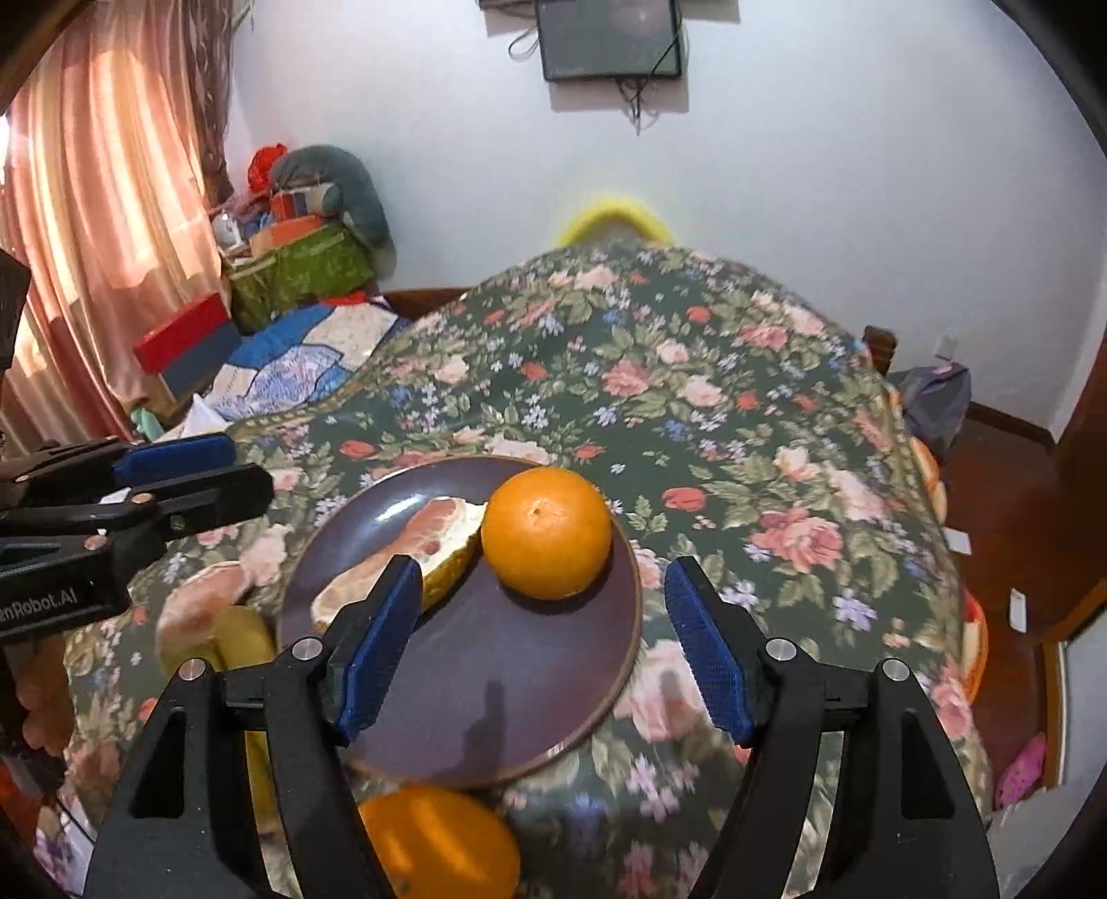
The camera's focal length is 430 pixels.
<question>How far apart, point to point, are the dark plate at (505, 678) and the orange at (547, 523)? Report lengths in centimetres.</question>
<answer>Roughly 7.7 cm.</answer>
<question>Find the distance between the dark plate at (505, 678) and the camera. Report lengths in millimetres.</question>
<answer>Roughly 181 mm.</answer>
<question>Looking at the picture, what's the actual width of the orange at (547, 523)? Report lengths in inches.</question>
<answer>Roughly 2.4 in.</answer>
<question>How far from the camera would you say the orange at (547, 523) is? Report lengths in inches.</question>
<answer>Roughly 7.5 in.</answer>
